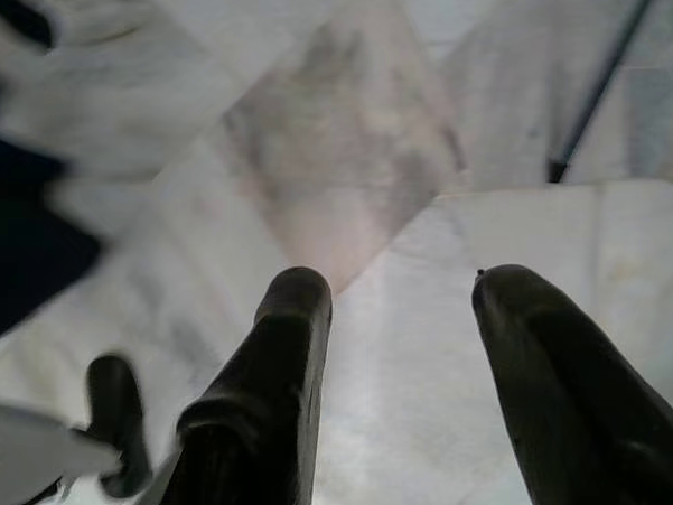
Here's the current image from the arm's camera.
What is the depth value of the spot at pixel x=215, y=387 (cm)?
roughly 6.7 centimeters
How far is the spot at pixel x=427, y=83 from where the picture was taken (cm)?
roughly 67.7 centimeters
distance camera the spot at pixel x=147, y=343
Give it in cm.
roughly 64.7 centimeters
Roughly how far is the spot at pixel x=215, y=387 from the spot at pixel x=599, y=280 in the actual scene (cm)?
roughly 71.5 centimeters
What's the straight distance from the spot at pixel x=534, y=123 over to the spot at pixel x=263, y=220 (cm)?
roughly 42.8 centimeters
Depth of the spot at pixel x=599, y=280 from the viewer (cm)?
roughly 65.9 centimeters
